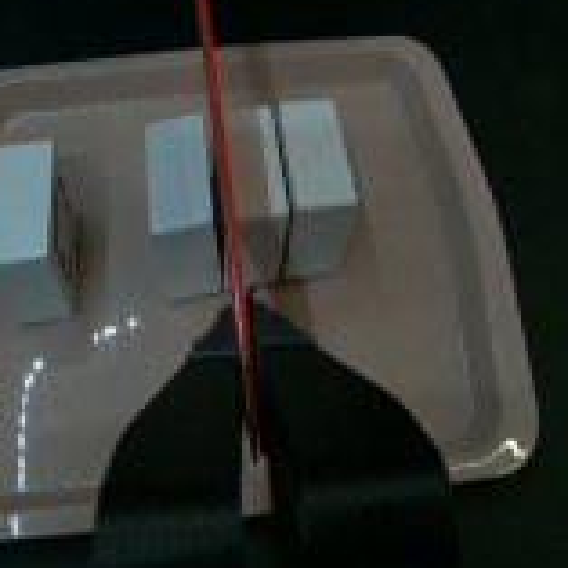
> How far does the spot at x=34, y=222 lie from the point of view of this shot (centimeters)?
Depth: 15.6 cm.
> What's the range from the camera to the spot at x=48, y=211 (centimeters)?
I'd say 15.8 cm.
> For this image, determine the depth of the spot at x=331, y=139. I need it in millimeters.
The spot at x=331, y=139 sits about 170 mm away.
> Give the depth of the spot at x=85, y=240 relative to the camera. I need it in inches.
I'd estimate 7.5 in.
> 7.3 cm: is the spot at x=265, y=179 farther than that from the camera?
Yep
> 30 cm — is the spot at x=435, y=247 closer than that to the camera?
Yep
